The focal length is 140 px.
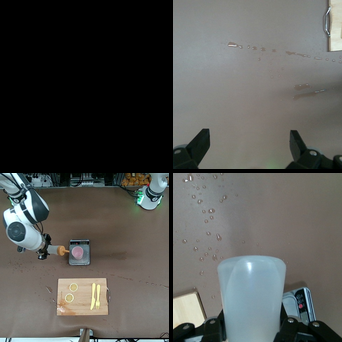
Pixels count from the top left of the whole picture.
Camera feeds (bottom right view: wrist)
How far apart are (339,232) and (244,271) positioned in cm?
41.6

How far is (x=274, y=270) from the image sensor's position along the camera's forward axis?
0.120 metres

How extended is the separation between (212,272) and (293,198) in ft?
1.000

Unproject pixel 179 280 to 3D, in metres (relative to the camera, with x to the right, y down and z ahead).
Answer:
(-0.198, 0.058, 0.352)

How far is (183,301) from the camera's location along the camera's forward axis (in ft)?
1.121

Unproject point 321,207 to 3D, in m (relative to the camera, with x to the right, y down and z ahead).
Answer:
(0.192, -0.151, 0.398)

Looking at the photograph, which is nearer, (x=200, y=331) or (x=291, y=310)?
(x=200, y=331)

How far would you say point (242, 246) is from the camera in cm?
37.0

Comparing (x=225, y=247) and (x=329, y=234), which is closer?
(x=225, y=247)

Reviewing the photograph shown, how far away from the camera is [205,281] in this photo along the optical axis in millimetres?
363

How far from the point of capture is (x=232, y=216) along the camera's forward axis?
1.176ft

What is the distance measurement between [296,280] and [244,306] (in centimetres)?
32.1

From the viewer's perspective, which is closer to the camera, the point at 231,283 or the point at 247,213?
the point at 231,283

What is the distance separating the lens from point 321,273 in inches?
16.50

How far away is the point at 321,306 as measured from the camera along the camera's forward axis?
0.429 m

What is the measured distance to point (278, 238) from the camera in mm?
385

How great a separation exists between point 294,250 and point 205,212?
0.262m
